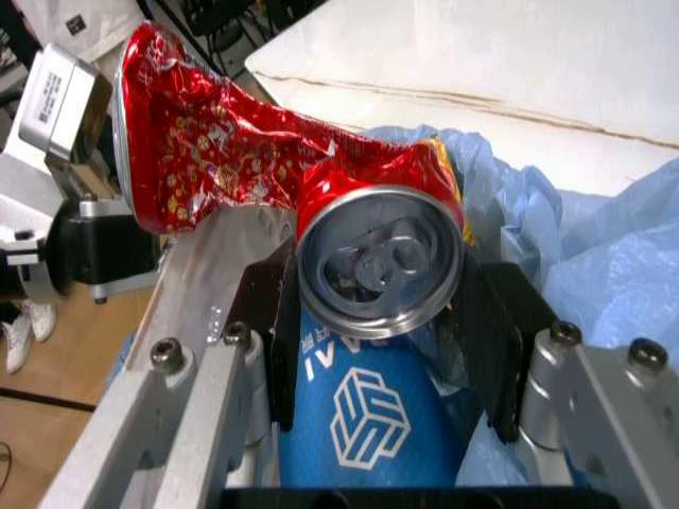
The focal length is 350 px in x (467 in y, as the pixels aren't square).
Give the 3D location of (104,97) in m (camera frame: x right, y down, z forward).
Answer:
(-0.127, -0.065, 0.182)

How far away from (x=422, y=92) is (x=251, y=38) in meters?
2.69

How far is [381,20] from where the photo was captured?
24.36 inches

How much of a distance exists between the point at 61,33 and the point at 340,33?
85.2 centimetres

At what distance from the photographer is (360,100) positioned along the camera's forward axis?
0.49 meters

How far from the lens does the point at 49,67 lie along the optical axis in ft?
0.56

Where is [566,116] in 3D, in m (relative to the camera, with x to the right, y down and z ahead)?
(0.229, -0.107, 0.341)

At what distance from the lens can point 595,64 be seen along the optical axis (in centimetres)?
36.9

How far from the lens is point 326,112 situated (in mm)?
504

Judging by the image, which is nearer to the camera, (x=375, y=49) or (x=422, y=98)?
(x=422, y=98)

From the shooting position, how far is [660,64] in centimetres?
33.6

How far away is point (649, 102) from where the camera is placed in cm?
31.6

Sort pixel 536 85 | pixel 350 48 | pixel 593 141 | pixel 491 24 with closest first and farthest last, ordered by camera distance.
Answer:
pixel 593 141
pixel 536 85
pixel 491 24
pixel 350 48

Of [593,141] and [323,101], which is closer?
[593,141]

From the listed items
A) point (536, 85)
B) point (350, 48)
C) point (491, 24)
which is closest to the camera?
point (536, 85)

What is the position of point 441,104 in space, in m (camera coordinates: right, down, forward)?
(0.128, -0.143, 0.422)

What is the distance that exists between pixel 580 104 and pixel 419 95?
179 mm

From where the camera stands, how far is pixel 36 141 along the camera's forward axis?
0.546 ft

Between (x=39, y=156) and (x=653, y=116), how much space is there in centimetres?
46.1

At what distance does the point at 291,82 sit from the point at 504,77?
1.163 ft

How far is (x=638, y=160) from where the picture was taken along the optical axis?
287 mm

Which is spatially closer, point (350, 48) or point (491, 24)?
point (491, 24)

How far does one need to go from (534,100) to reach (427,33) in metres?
0.23
